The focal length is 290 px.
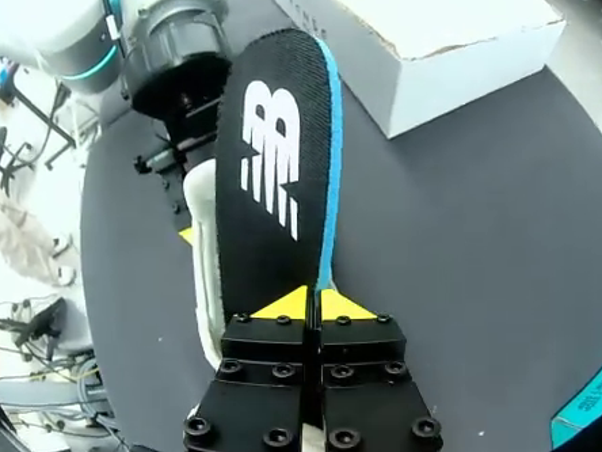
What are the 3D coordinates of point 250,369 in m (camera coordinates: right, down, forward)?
(-0.015, 0.043, 0.077)

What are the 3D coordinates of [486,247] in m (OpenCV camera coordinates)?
(0.163, 0.025, 0.217)

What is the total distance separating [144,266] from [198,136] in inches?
6.22

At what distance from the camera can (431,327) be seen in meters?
0.209

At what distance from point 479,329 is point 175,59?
30.2 cm

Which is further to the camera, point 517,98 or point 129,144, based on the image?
point 129,144

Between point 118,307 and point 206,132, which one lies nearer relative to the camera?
point 206,132

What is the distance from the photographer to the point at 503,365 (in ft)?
0.602

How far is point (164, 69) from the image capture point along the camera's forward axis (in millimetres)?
143

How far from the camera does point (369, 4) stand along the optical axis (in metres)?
0.191

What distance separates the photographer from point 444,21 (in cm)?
17.7

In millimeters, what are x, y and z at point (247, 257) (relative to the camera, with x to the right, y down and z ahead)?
(-25, 15, 131)

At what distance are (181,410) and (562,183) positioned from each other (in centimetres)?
45.4

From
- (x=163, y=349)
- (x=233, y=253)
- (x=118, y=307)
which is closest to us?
(x=233, y=253)

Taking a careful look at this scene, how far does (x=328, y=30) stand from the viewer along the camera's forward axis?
10.13 inches

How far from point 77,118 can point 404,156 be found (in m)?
1.950

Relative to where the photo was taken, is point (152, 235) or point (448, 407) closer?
point (448, 407)

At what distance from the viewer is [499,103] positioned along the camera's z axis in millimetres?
252

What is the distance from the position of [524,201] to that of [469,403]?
197 mm

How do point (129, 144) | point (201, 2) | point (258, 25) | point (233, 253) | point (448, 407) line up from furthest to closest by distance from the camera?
point (258, 25) → point (129, 144) → point (448, 407) → point (201, 2) → point (233, 253)

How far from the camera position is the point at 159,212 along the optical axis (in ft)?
0.937

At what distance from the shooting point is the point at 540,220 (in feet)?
0.690

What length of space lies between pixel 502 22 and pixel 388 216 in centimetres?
22.6
